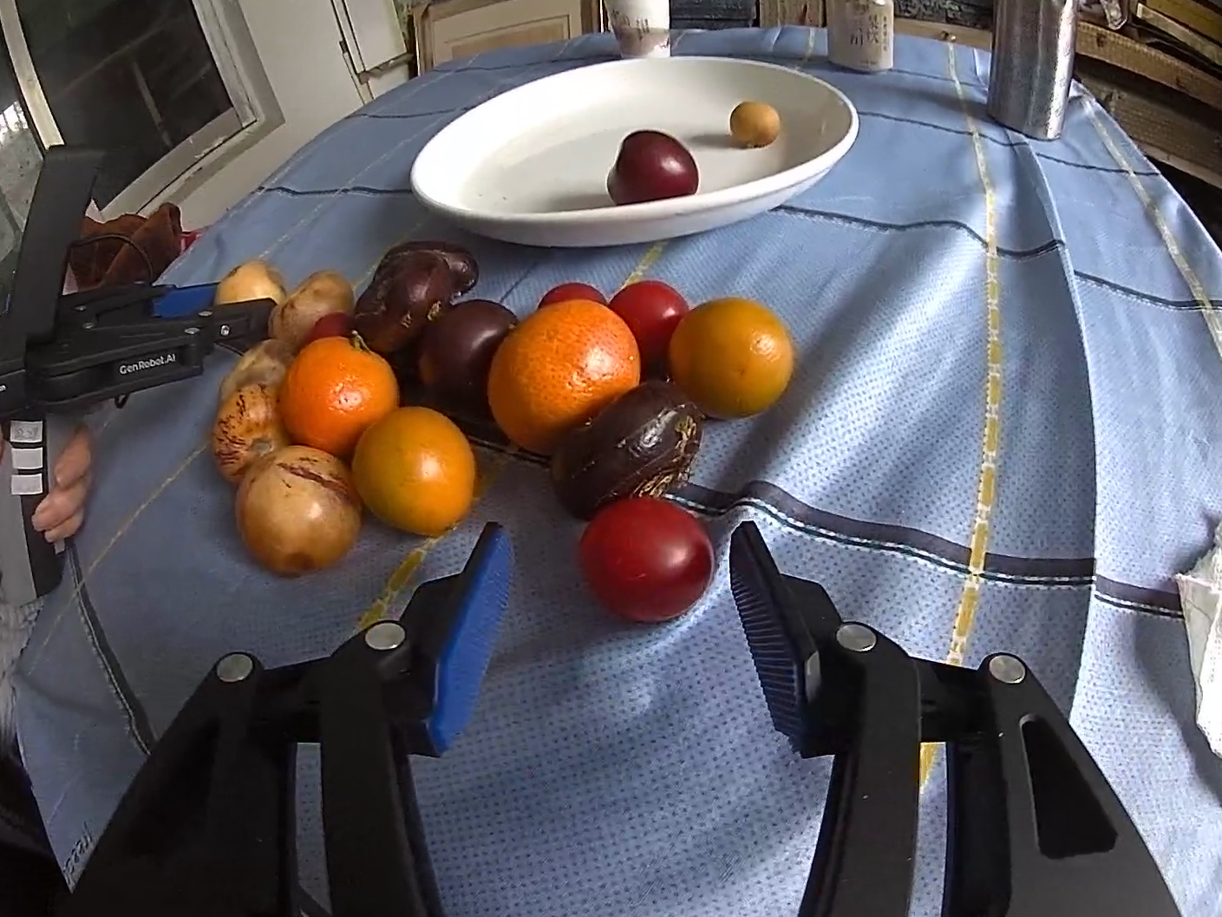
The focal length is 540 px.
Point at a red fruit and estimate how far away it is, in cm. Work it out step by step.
Pixel: (646, 553)
Edges: (591, 522), (700, 595)
Apparent size = √((700 - 591)² + (595 - 522)²) = 131 px
Real size ≈ 3.1 cm
Depth = focal length × real size / apparent size = 540 × 3.1 / 131 = 12.8 cm
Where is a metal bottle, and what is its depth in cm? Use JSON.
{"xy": [1017, 49], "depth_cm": 25.4}
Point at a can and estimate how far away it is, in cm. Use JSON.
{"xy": [859, 9], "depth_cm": 34.7}
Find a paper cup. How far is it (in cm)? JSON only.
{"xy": [637, 9], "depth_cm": 43.4}
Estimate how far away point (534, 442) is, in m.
0.149
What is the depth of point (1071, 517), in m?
0.113
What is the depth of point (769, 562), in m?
0.098
